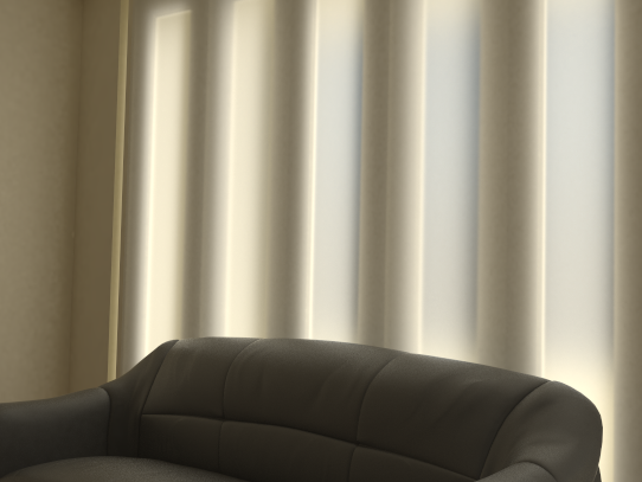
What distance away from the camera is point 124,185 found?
5239 mm

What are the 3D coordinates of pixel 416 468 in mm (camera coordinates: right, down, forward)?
(298, 709, 3318)

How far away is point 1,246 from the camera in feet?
17.2

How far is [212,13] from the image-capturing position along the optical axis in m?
4.77

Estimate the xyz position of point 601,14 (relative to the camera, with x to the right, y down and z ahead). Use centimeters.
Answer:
(92, -74, 339)

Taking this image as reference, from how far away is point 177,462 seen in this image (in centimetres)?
414

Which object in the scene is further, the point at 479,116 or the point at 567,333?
the point at 479,116

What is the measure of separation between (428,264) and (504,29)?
0.89 metres

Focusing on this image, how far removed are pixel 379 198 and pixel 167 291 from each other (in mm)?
1367

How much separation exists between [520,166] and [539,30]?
18.5 inches

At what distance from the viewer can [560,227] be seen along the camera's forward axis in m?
3.48

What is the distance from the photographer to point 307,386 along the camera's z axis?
3707 millimetres

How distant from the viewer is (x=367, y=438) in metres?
3.48

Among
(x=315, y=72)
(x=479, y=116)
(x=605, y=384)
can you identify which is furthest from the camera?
(x=315, y=72)

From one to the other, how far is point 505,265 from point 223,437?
1.23 metres

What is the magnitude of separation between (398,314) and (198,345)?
2.87 ft

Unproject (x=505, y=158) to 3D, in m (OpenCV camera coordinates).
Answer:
(0.64, -0.29, 3.64)

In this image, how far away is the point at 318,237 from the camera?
4262mm

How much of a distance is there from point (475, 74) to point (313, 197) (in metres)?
0.91

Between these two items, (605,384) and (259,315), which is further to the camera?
(259,315)

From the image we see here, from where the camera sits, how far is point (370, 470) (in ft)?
11.3

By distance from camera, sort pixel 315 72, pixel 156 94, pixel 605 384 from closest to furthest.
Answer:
pixel 605 384 → pixel 315 72 → pixel 156 94
